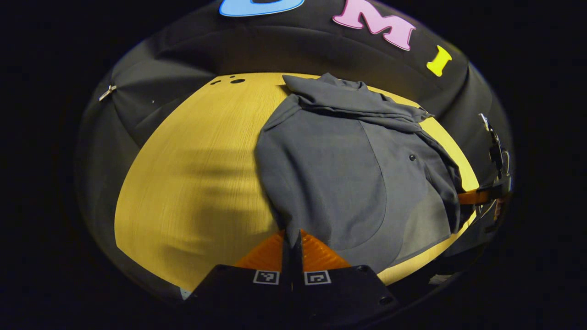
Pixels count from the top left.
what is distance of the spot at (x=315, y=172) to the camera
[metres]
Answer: 0.186 metres
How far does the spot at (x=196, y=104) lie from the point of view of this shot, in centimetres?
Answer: 31.3 centimetres
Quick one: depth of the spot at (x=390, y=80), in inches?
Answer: 15.2 inches
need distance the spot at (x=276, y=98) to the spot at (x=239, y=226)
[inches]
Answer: 12.5 inches
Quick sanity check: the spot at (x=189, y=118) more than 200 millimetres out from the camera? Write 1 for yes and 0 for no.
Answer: 1
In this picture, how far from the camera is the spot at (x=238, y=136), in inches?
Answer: 9.1 inches
